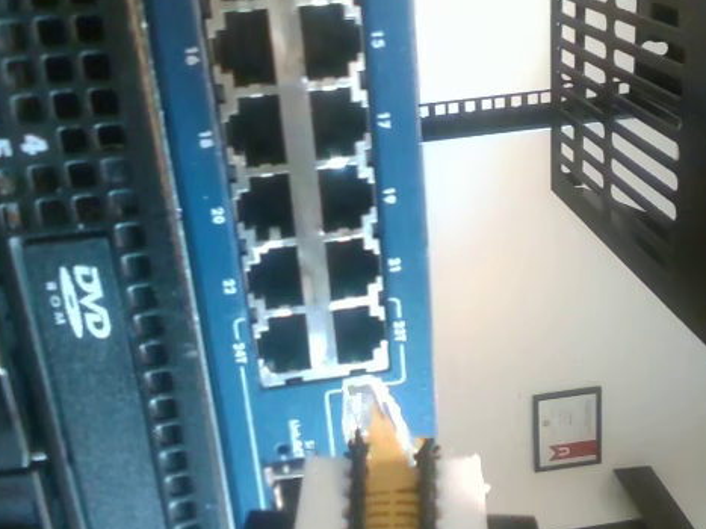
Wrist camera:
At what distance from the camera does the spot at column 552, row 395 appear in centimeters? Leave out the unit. 403.8
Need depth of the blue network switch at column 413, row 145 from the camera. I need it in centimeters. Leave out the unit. 16.3
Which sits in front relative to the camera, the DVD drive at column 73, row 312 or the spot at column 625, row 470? DVD drive at column 73, row 312
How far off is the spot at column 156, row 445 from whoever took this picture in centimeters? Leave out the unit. 16.8
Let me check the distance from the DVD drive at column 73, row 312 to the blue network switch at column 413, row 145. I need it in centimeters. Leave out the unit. 6.4
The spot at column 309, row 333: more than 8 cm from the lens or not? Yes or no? yes
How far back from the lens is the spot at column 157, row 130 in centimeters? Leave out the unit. 14.9
